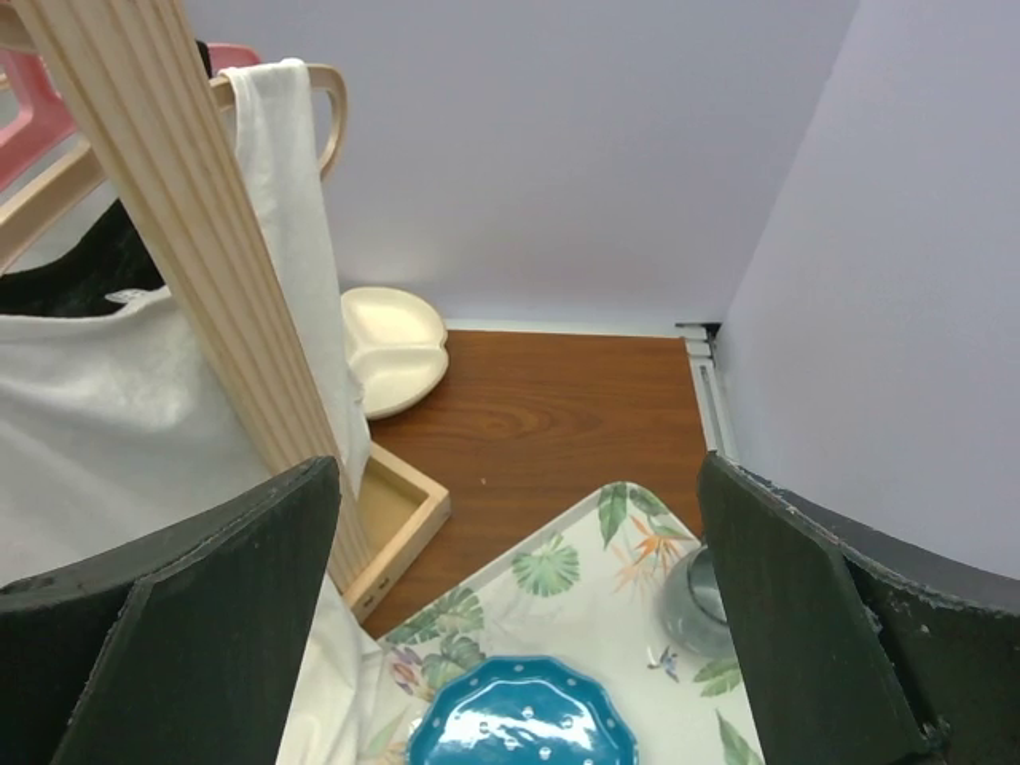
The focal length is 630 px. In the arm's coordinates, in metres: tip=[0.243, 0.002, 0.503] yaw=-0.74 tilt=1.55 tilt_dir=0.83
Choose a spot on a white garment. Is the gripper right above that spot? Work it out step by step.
White garment: pixel (125, 442)
Where the gripper would land: below the picture
Gap right in the picture ≈ -0.182 m
Gap up in the picture ≈ 0.085 m
Picture right, in the arm's axes = (cos(yaw), sin(yaw)) = (cos(-0.74), sin(-0.74)) = (0.738, -0.674)
Picture up, in the arm's axes = (-sin(yaw), cos(yaw)) = (0.674, 0.738)
Move = gap right × picture right + gap up × picture up = -0.182 × (0.738, -0.674) + 0.085 × (0.674, 0.738) = (-0.077, 0.185) m
Target = tip + move = (0.243, 0.002) + (-0.077, 0.185) = (0.166, 0.187) m
Distance to move = √((-0.077)² + 0.185²) = 0.200 m
Lined up (within 0.02 m)? 0.200 ≥ 0.02, so no
